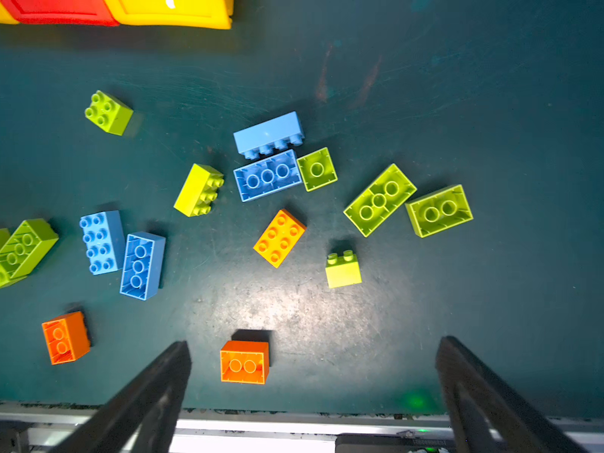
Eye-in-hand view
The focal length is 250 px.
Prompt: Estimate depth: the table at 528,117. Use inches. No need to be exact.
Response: It's 9 inches away.

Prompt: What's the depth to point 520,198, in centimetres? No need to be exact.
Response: Roughly 25 centimetres from the viewpoint.

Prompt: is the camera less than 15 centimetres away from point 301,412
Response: no

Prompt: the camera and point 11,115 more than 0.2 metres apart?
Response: yes

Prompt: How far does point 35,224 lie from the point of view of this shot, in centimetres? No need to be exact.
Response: The depth is 30 centimetres.

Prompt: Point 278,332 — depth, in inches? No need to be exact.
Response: It's roughly 12 inches from the lens.

